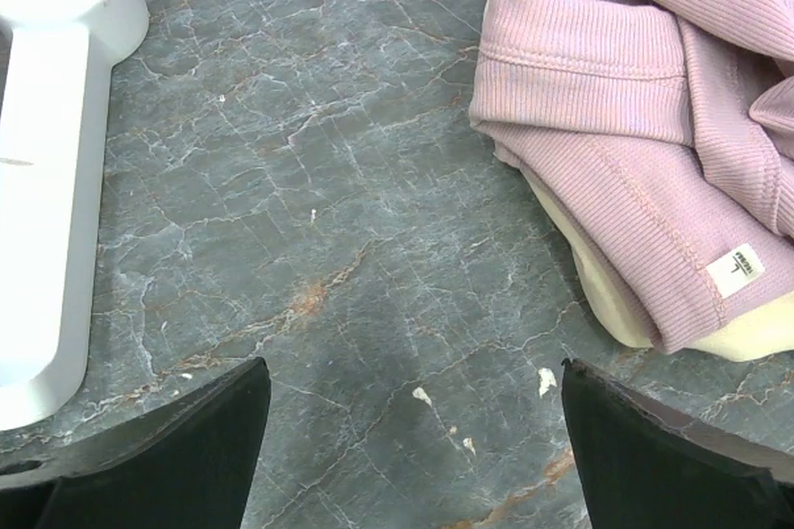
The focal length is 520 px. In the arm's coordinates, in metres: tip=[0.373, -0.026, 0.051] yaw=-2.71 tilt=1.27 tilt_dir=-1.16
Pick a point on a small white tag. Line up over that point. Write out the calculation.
Small white tag: pixel (740, 266)
Going straight down, the gripper lands at: (407, 404)
Offset right in the picture ≈ 0.106 m
Offset up in the picture ≈ 0.037 m
Picture right, in the arm's axes = (cos(yaw), sin(yaw)) = (cos(-2.71), sin(-2.71)) = (-0.908, -0.418)
Picture up, in the arm's axes = (-sin(yaw), cos(yaw)) = (0.418, -0.908)
Move = offset right · picture right + offset up · picture up = 0.106 · (-0.908, -0.418) + 0.037 · (0.418, -0.908) = (-0.081, -0.078) m
Target = tip + move = (0.373, -0.026) + (-0.081, -0.078) = (0.292, -0.104) m
Length of the move = √((-0.081)² + (-0.078)²) = 0.112 m
Lined up to begin with (within 0.02 m)? 0.112 ≥ 0.02, so no
